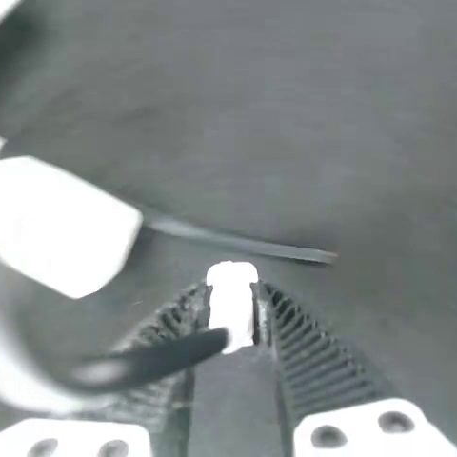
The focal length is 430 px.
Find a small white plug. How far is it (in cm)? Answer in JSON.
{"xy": [230, 281], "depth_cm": 12.5}
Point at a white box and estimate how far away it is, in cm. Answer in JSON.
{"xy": [49, 224], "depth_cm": 14.2}
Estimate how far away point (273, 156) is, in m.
0.17
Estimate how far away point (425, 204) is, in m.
0.18
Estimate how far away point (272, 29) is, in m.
0.17
